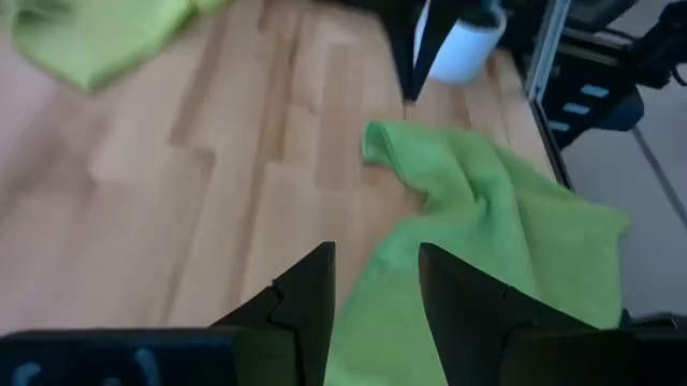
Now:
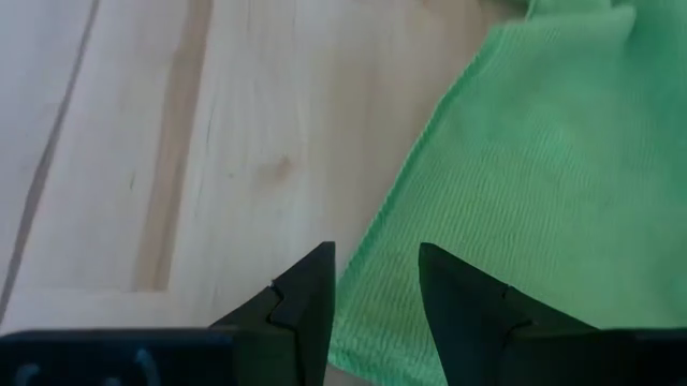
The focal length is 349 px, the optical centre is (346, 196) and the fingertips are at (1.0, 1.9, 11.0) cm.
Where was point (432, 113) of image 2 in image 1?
[368, 263]
